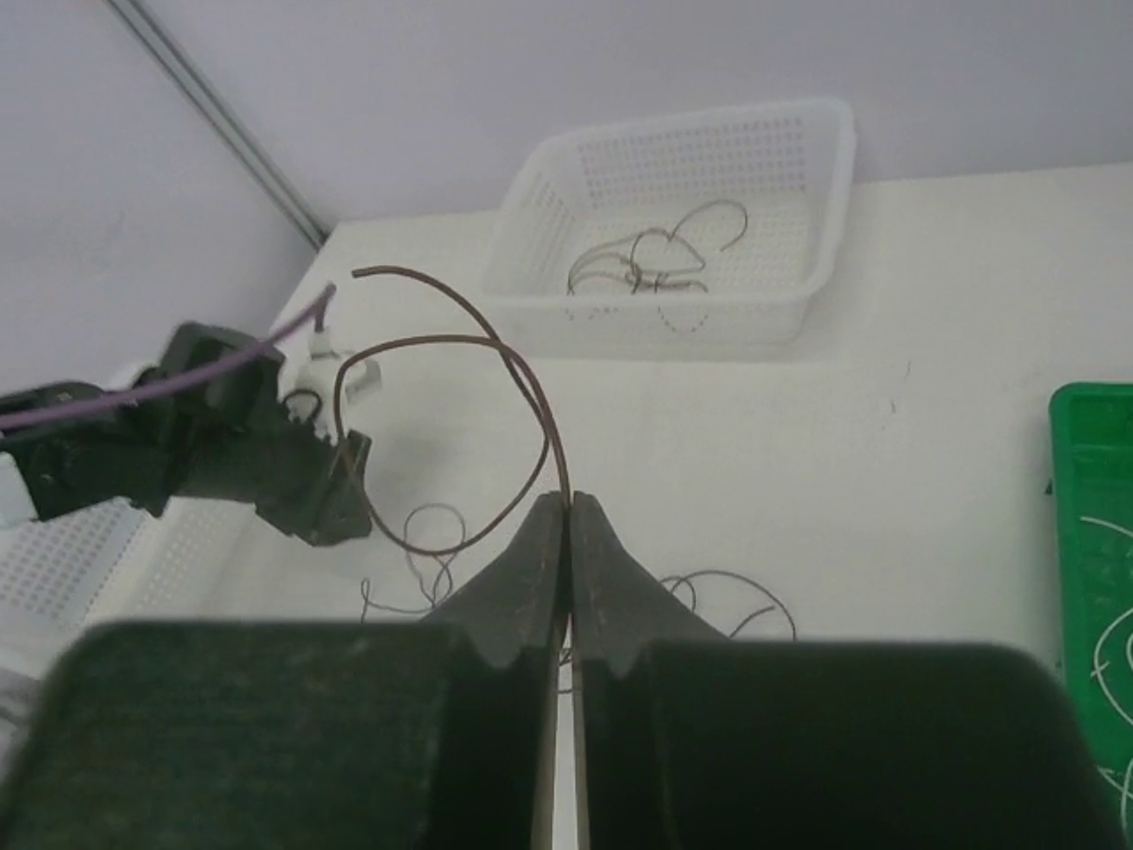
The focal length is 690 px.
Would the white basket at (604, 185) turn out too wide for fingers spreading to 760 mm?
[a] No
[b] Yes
a

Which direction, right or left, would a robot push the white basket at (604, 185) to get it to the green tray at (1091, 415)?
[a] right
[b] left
a

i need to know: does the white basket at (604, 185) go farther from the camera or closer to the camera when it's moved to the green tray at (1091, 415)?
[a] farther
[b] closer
b

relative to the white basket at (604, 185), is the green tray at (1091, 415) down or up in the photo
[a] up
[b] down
b

